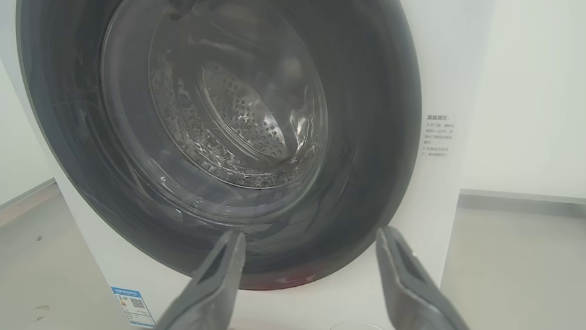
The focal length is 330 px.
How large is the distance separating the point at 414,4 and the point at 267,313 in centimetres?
49.7

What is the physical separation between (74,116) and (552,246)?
0.98 m

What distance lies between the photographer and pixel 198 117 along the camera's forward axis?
462 mm

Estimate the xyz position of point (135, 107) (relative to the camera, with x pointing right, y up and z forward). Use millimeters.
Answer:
(-206, 74, 444)

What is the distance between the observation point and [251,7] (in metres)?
0.36

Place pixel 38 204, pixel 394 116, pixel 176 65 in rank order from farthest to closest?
1. pixel 38 204
2. pixel 176 65
3. pixel 394 116

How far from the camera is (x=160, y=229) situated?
47.7cm

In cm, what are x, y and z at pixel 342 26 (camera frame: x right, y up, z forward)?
(4.2, 11.7, 29.4)

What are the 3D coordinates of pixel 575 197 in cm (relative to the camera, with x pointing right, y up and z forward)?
(79.2, -8.7, 86.1)

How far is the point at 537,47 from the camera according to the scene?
730 mm

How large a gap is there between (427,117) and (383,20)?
0.344ft

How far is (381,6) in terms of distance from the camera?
27.1 cm

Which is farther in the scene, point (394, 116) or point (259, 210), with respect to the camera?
point (259, 210)

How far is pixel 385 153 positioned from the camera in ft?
1.06

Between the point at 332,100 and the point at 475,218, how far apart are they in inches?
29.92

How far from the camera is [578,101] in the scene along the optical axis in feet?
2.49

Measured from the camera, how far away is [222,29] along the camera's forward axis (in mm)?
391

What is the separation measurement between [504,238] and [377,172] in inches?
26.37

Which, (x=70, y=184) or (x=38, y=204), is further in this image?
(x=38, y=204)

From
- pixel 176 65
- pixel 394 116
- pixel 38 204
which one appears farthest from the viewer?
pixel 38 204

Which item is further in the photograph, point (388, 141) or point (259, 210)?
point (259, 210)

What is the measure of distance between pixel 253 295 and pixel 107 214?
0.26 m

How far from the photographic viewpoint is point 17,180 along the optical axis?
108.9 centimetres
